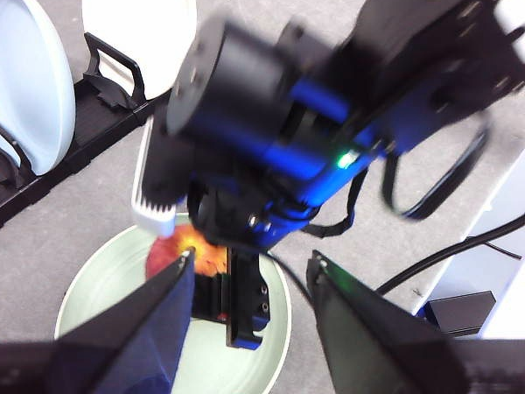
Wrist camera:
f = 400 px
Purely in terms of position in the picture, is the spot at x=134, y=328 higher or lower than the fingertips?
Lower
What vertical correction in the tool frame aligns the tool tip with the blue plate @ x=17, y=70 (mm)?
Up: 36 mm
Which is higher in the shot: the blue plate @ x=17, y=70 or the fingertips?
The blue plate @ x=17, y=70
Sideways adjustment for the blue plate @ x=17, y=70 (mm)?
Left: 255 mm
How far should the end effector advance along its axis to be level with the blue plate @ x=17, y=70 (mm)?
337 mm
